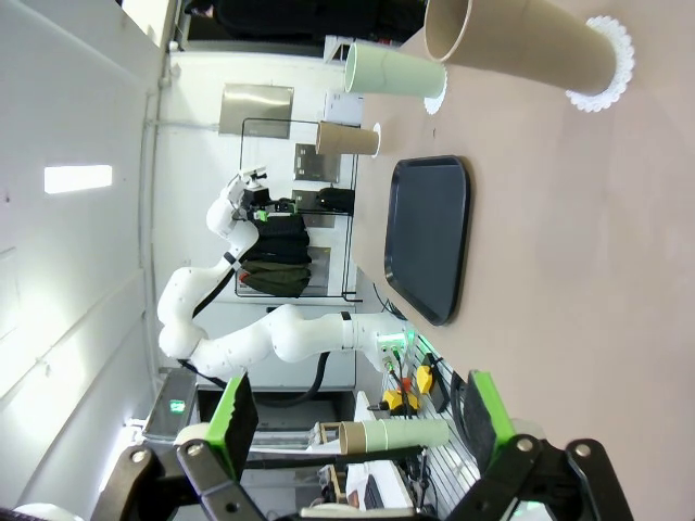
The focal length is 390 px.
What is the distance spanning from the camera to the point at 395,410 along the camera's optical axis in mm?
1039

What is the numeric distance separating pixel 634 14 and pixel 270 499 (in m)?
3.800

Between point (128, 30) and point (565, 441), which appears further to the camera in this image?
point (128, 30)

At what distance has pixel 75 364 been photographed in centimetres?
219.8

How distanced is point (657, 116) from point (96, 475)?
11.547 ft

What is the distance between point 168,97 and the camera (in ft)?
11.391

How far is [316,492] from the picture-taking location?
332.1 cm

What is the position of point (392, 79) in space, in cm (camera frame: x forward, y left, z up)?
(59.2, -7.0, 31.1)

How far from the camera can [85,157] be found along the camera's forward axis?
225.8 cm

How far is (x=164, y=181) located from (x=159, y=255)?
0.788 metres

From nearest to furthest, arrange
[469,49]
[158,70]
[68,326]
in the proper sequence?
[469,49], [68,326], [158,70]

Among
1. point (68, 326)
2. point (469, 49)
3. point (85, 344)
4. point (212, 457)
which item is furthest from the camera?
point (85, 344)

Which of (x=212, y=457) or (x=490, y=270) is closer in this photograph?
(x=212, y=457)

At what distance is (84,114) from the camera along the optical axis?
6.986 feet

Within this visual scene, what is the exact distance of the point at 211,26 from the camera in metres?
3.300

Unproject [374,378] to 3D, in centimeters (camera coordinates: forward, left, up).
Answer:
(391.9, -24.9, -110.8)

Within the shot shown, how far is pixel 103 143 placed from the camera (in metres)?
2.509

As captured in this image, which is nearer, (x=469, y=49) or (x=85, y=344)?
(x=469, y=49)

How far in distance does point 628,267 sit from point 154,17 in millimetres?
4132

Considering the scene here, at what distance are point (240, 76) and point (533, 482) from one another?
13.823ft

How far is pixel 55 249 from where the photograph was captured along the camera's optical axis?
6.573 ft

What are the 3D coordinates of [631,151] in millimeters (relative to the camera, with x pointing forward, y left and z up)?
(253, -229, 96)

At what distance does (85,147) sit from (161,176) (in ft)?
4.722
